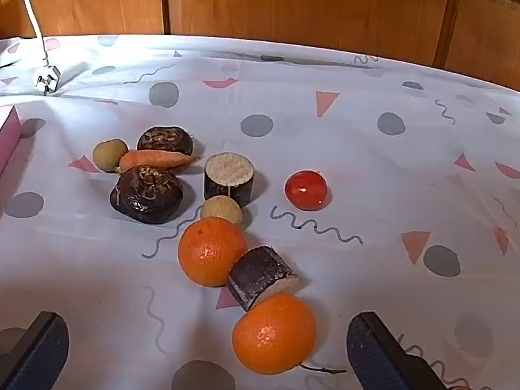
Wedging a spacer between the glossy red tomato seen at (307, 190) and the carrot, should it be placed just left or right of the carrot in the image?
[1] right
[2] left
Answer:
1
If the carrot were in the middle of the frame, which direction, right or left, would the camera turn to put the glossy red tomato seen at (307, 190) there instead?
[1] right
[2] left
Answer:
1
